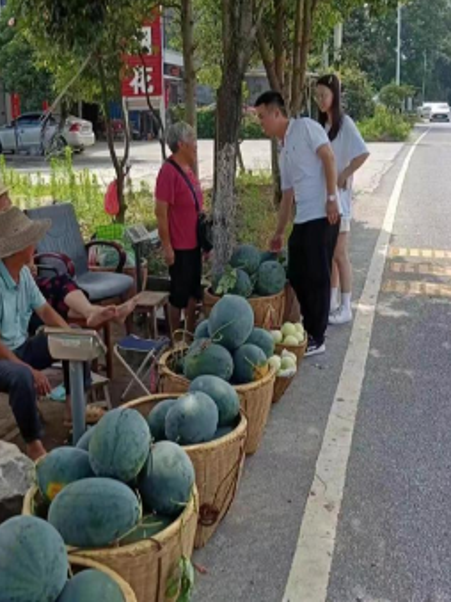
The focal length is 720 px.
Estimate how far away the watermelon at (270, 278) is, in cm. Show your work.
Opposite edges: (269, 260), (269, 295)
True size ~ 25.9 cm
Size in pixels = 295 - 260 = 35 px
Distance = focal length * true size / size in pixels = 720 * 25.9 / 35 = 532.8 cm
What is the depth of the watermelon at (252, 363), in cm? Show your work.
Opposite edges: (246, 343), (246, 383)
True size ~ 22.1 cm
Size in pixels = 383 - 343 = 40 px
Distance = focal length * true size / size in pixels = 720 * 22.1 / 40 = 397.8 cm
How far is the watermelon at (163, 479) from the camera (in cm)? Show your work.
Opposite edges: (167, 440), (167, 516)
True size ~ 28.4 cm
Size in pixels = 516 - 440 = 76 px
Distance = focal length * true size / size in pixels = 720 * 28.4 / 76 = 269.1 cm
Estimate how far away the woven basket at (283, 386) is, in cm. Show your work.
Opposite edges: (291, 374), (273, 404)
True size ~ 22.4 cm
Size in pixels = sqrt((291 - 273)**2 + (404 - 374)**2) = 35 px
Distance = focal length * true size / size in pixels = 720 * 22.4 / 35 = 460.8 cm
